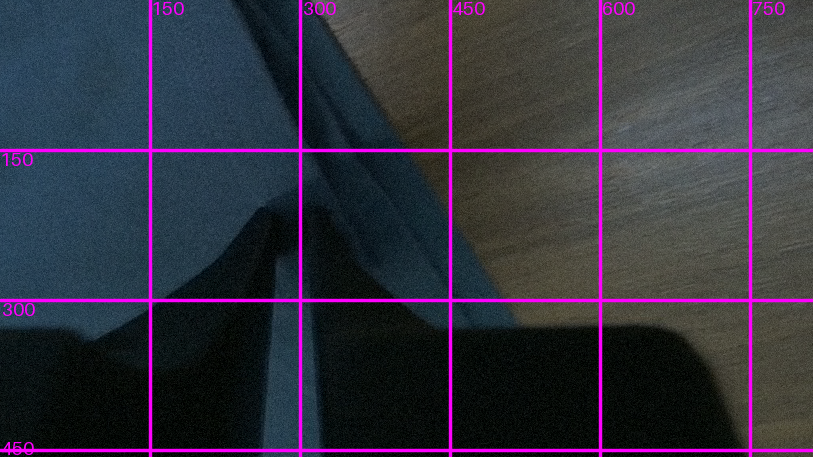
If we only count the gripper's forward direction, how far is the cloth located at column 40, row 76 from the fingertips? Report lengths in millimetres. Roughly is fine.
approximately 40 mm
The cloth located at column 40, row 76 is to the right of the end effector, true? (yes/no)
no
